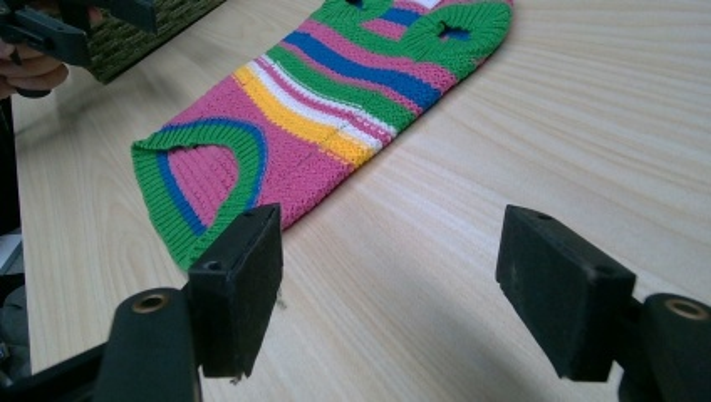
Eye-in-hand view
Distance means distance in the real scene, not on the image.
The distance separating the spot at 503,91 and the spot at 334,282 is roughly 13 cm.
Of the spot at 180,188 and the spot at 503,91, the camera is farther from the spot at 180,188.
From the camera, the spot at 522,52 is more distant than the spot at 611,314 by 14 cm.
Looking through the camera, the spot at 334,282 is about 16 cm away.
